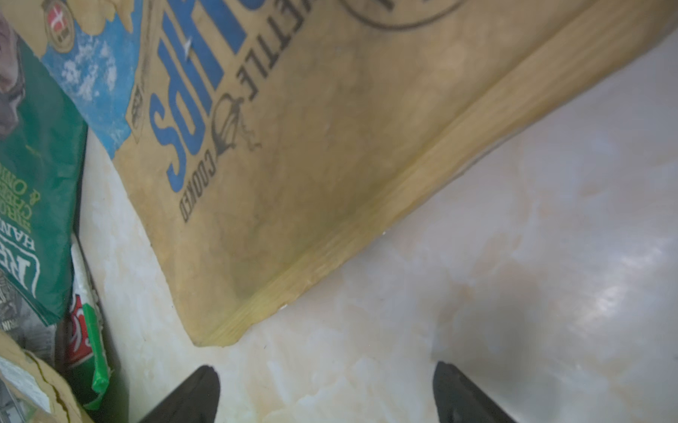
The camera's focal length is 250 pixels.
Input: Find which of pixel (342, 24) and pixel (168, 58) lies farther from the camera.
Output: The more distant is pixel (168, 58).
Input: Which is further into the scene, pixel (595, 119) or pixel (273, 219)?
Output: Probably pixel (273, 219).
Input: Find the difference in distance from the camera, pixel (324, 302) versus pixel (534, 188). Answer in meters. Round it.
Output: 0.04 m, approximately.
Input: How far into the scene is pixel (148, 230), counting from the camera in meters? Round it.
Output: I'd estimate 0.15 m.
